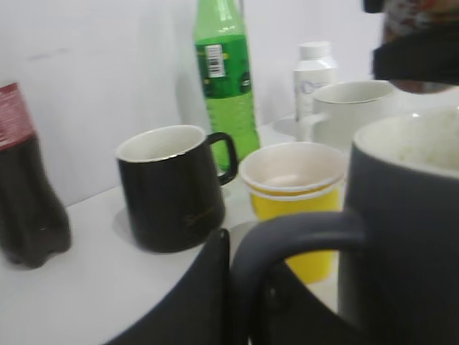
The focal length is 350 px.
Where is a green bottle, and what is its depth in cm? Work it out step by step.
Pixel: (226, 80)
Edge pixels: (201, 81), (250, 75)
Span in pixels = √((250 − 201)² + (81 − 75)²) = 49 px
Actual span ≈ 5.5 cm
Depth = focal length × actual span / span in pixels = 350 × 5.5 / 49 = 39.3 cm
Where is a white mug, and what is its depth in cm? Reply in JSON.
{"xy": [351, 118], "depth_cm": 34.0}
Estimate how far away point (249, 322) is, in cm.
8.6
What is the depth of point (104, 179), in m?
0.443
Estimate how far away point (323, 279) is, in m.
0.249
